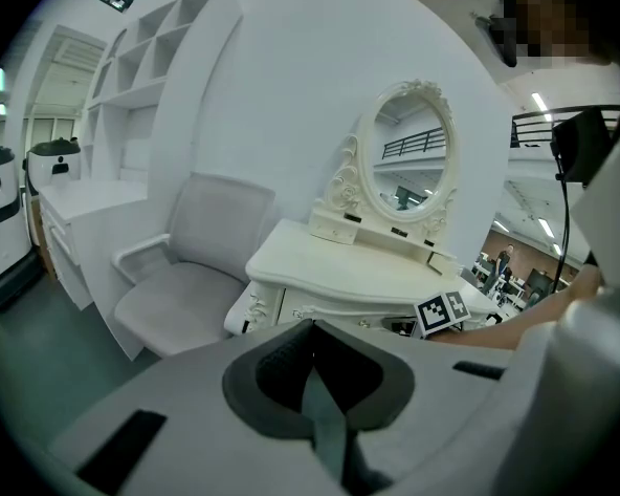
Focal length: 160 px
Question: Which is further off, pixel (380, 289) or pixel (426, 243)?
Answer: pixel (426, 243)

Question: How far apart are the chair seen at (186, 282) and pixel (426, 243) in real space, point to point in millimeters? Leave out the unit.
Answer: 1128

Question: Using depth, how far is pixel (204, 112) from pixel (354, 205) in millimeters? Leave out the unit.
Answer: 869

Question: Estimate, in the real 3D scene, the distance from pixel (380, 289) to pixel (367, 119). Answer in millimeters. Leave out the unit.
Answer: 650

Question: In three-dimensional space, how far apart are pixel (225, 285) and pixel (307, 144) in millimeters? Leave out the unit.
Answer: 736

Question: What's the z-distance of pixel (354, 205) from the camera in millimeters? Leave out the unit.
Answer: 653

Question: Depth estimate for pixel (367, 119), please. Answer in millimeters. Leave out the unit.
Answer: 518

